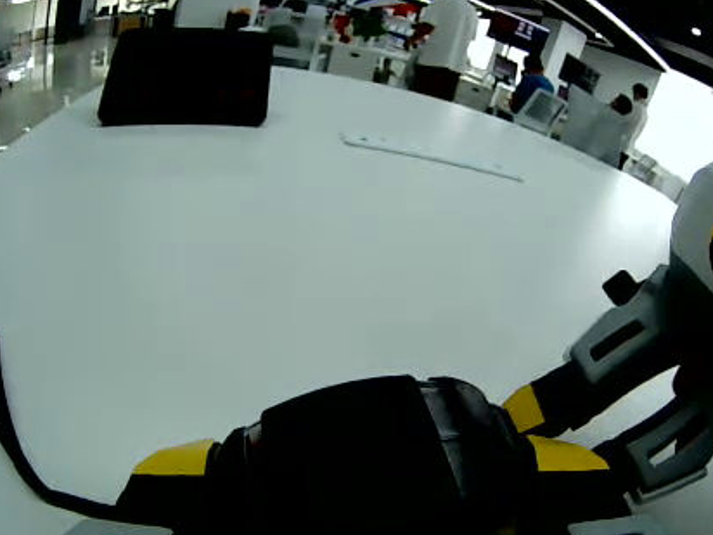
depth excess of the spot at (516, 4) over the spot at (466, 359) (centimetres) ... 483.9
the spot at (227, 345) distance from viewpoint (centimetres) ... 17.4
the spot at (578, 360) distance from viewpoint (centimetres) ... 14.0
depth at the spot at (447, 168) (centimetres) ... 43.1
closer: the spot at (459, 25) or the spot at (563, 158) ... spot at (563, 158)
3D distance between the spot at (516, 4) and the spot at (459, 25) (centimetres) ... 481.2
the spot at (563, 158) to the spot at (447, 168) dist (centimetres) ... 45.5
